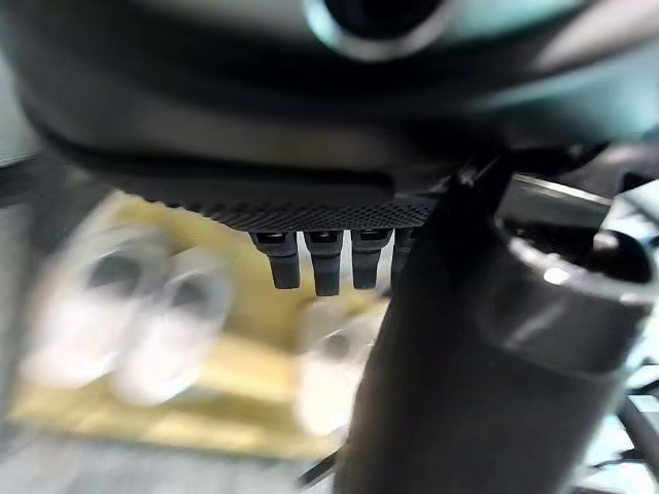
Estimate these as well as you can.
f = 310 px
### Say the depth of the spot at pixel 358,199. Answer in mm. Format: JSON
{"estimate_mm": 69}

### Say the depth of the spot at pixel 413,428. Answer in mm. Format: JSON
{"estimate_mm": 72}

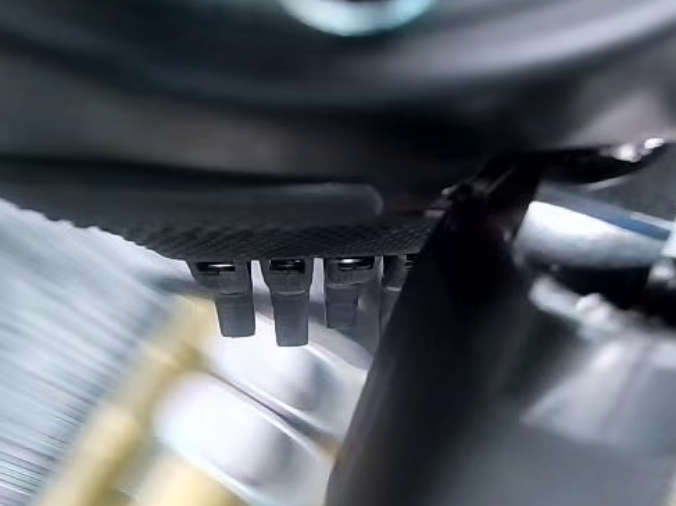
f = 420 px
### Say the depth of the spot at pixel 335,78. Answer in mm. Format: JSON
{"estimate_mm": 49}

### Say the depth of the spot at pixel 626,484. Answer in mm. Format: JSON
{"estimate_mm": 48}

